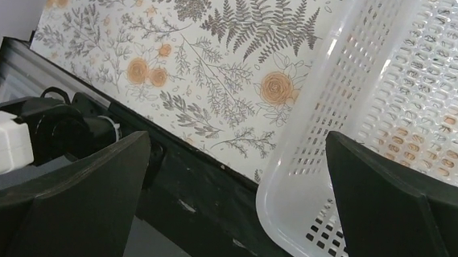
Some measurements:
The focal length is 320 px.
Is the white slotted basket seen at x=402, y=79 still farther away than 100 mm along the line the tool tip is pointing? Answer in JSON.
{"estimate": true}
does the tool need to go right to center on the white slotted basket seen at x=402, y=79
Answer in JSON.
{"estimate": true}
